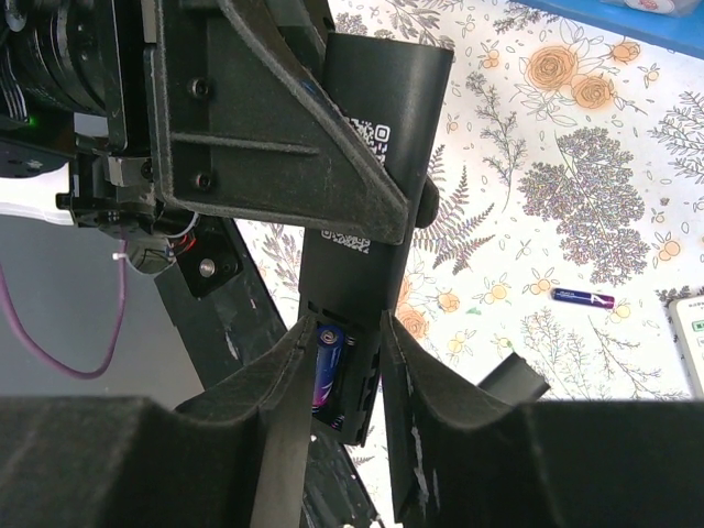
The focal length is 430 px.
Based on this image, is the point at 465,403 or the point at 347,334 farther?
the point at 347,334

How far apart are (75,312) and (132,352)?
10.9 centimetres

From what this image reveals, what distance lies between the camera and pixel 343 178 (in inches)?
5.06

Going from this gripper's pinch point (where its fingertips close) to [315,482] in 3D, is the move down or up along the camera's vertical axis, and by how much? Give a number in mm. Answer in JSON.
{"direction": "down", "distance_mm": 191}

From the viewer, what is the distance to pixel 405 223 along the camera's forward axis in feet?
0.41

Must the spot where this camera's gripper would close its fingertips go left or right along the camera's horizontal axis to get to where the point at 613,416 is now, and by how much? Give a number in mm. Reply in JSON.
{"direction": "right", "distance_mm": 22}

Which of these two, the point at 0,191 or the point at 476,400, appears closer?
the point at 476,400

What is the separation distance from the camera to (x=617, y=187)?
345 mm

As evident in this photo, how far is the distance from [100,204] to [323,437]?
29.2 centimetres

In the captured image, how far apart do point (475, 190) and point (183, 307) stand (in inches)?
13.38

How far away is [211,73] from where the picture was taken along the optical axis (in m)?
0.14

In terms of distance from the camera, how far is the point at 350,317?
153 mm

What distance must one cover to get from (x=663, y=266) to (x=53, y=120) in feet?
1.37

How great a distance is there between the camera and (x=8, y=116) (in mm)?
200

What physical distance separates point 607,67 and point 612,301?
0.19 meters

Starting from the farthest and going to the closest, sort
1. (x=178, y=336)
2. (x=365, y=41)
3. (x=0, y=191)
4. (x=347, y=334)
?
1. (x=178, y=336)
2. (x=0, y=191)
3. (x=347, y=334)
4. (x=365, y=41)

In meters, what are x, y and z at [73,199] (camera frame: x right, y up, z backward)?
(-0.226, 0.056, -0.346)

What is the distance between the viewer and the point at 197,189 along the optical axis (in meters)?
0.15

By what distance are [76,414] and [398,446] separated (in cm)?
6.7

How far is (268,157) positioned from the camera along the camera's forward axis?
13.9cm

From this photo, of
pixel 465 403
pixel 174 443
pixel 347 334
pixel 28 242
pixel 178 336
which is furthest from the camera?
pixel 28 242

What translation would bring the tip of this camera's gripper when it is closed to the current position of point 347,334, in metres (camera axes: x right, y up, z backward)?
(-0.001, -0.005, -0.008)

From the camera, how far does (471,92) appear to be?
0.39 meters

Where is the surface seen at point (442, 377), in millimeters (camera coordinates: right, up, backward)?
(19, -23, -91)

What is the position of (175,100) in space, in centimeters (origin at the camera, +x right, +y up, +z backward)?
(-5.5, 5.2, -13.4)

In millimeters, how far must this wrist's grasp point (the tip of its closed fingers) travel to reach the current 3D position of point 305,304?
22

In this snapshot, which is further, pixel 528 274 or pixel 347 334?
pixel 528 274
